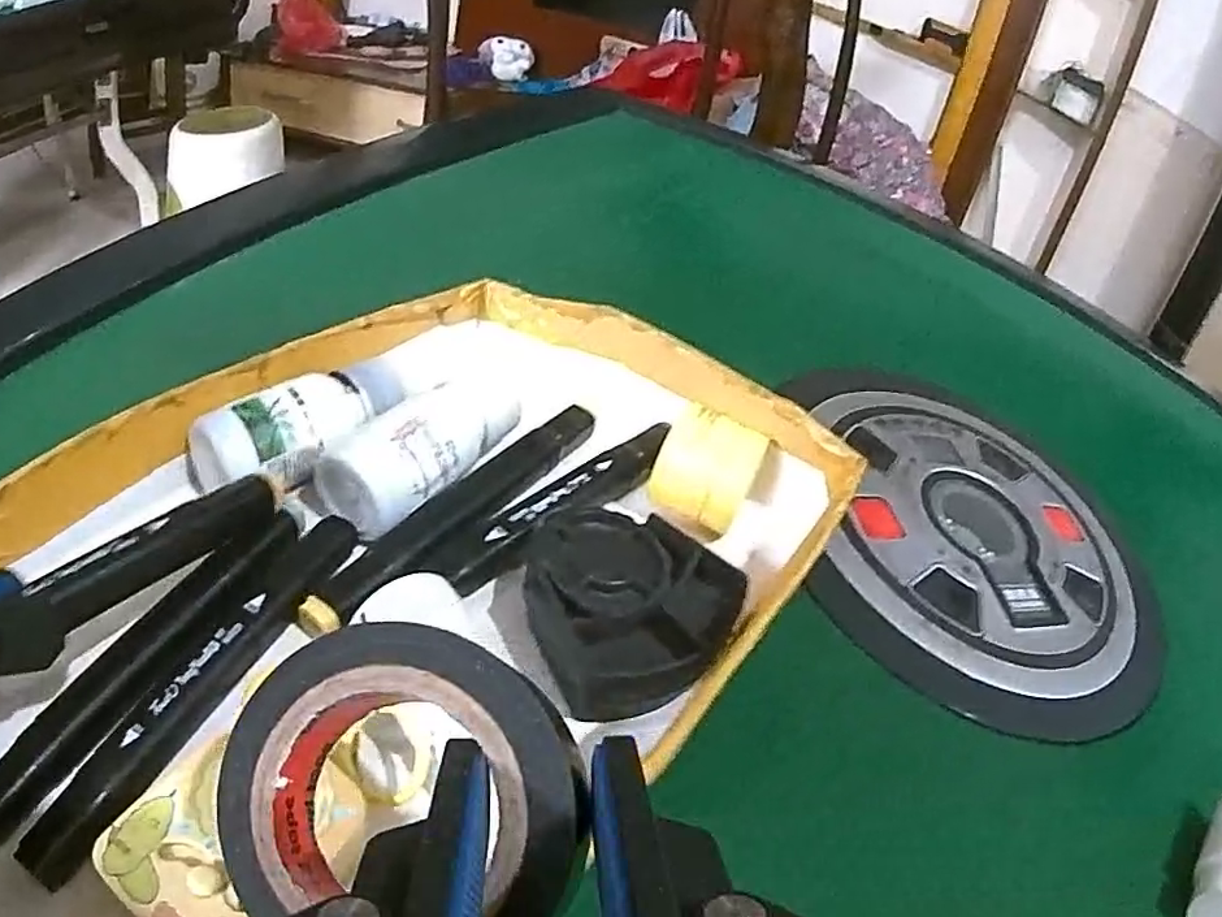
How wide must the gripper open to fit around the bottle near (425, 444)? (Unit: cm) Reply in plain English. Approximately 3.1 cm.
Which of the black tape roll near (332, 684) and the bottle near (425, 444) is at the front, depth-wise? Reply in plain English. The black tape roll.
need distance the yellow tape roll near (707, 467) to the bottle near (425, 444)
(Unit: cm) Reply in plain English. Best guess: 9.5 cm.
